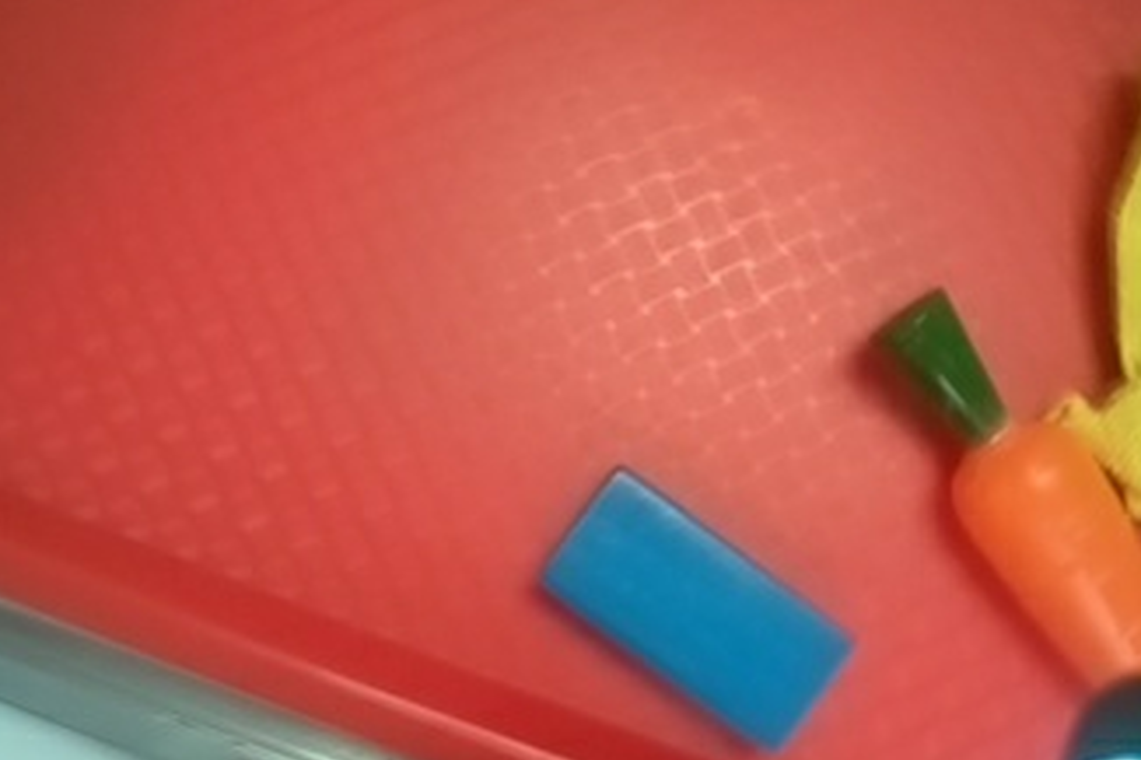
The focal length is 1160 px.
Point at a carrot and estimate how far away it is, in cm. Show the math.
Pixel: (1044, 520)
Edge pixels: (971, 539), (1093, 457)
Span in the image = √((1093 - 971)² + (539 - 457)²) = 147 px
Physical span ≈ 2.9 cm
Depth = focal length × physical span / span in the image = 1160 × 2.9 / 147 = 22.9 cm
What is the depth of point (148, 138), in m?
0.24
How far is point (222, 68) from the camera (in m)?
0.24
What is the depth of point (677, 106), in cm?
25.2
